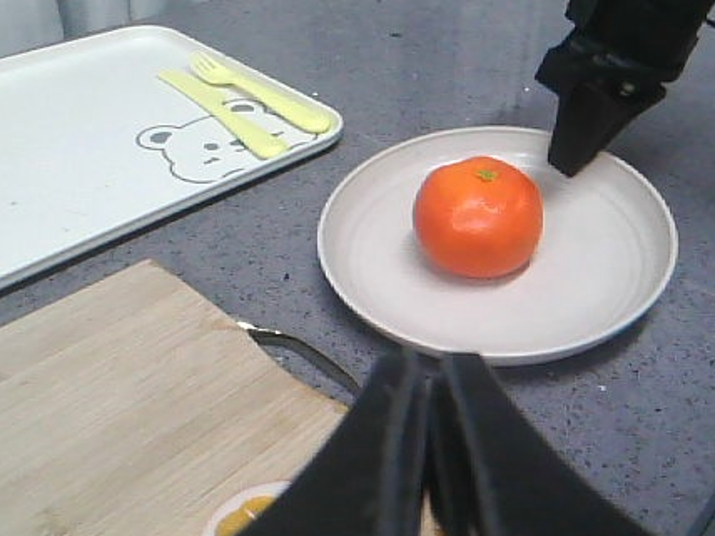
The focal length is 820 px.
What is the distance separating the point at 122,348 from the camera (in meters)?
0.40

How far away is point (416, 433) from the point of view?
0.11 metres

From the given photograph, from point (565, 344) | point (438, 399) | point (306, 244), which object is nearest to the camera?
point (438, 399)

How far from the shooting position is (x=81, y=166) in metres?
0.56

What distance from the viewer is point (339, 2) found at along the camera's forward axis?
2.735 feet

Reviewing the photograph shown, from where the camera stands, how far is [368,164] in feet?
1.66

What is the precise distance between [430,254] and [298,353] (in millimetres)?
88

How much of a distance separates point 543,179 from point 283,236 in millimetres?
174

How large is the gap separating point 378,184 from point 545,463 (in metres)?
0.43

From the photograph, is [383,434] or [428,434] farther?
[428,434]

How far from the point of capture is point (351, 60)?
718 millimetres

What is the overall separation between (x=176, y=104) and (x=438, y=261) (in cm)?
29.3

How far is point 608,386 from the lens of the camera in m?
0.40

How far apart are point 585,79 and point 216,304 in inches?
9.52

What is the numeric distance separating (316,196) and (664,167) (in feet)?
0.82

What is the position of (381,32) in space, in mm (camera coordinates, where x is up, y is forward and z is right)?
(225, 773, 23)

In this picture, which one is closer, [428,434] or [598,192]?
[428,434]

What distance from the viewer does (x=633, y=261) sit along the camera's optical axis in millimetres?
460

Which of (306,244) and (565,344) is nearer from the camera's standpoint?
(565,344)

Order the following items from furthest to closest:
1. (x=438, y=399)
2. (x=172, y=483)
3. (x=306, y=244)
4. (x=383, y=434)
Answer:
(x=306, y=244), (x=172, y=483), (x=438, y=399), (x=383, y=434)

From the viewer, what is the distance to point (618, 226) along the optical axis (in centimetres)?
48.4

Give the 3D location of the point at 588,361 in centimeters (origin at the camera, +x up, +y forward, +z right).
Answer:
(-4.8, 41.6, 11.9)

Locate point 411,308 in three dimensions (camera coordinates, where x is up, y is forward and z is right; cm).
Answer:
(-2.2, 44.7, 3.0)
